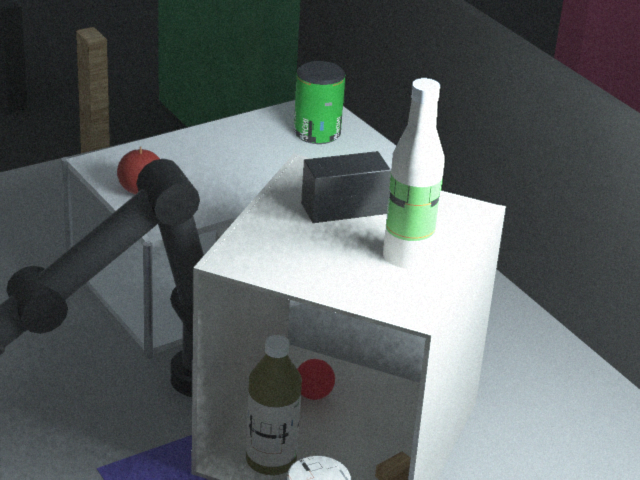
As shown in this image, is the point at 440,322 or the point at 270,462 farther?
the point at 270,462

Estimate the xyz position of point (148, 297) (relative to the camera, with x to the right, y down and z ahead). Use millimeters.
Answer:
(-240, 80, 2019)

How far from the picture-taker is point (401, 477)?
6.135ft

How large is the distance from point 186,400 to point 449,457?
372 millimetres

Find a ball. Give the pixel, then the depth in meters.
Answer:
(316, 379), 1.974 meters

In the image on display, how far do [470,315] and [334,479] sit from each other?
28.6 cm

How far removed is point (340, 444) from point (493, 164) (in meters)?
0.562

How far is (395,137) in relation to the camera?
8.154ft

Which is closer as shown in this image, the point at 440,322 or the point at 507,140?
the point at 440,322

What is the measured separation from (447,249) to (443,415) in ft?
0.706

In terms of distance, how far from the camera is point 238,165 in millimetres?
2166

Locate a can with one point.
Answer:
(319, 102)

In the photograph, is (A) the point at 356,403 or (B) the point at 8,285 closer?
(B) the point at 8,285

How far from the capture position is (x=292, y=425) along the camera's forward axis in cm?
184.4

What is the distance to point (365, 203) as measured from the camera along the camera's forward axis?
5.918ft

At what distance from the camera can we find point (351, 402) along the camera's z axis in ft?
6.592

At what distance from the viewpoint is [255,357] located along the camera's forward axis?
6.518 ft

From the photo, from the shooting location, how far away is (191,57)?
12.666 feet

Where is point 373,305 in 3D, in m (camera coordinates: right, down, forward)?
(0.061, 0.075, 1.659)
